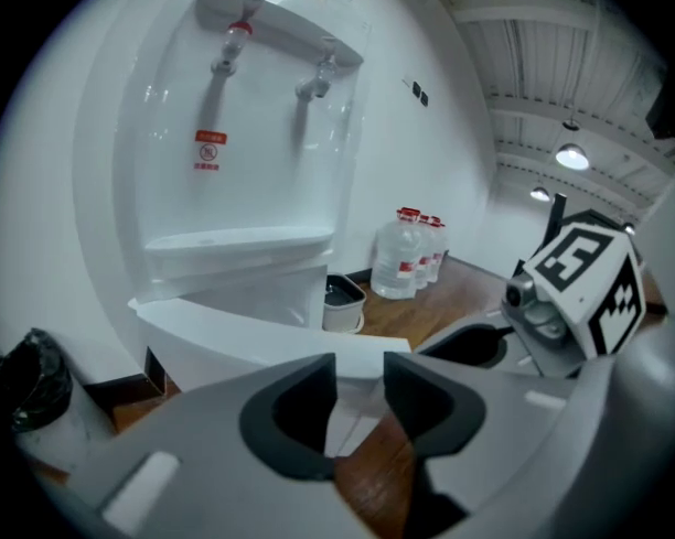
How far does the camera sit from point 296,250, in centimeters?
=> 20.4
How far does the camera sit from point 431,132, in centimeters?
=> 95.0
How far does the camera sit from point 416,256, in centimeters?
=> 83.4
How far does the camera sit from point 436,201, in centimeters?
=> 132.4
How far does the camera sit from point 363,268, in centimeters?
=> 101.1
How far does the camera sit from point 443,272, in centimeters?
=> 145.3
